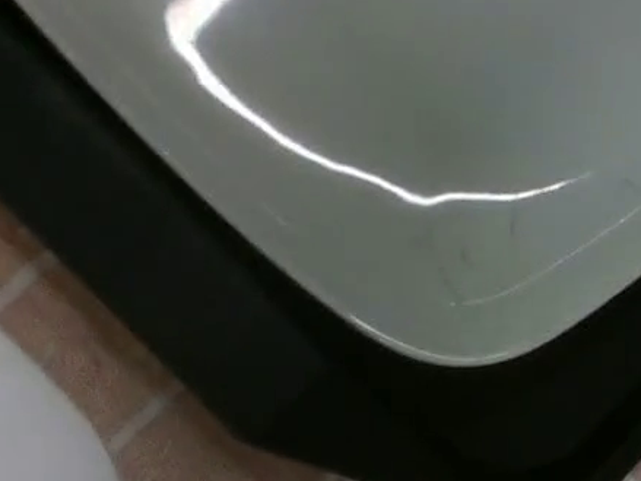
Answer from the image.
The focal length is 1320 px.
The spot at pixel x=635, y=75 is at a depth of 32.7 centimetres.
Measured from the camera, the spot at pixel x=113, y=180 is 28.5 centimetres away.
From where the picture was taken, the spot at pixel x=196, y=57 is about 31.2 centimetres away.
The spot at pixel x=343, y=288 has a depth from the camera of 29.0 centimetres.
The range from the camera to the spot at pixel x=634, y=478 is 31.5 centimetres.
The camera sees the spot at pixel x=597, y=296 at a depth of 30.1 centimetres.
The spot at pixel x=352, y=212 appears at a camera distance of 30.7 centimetres.
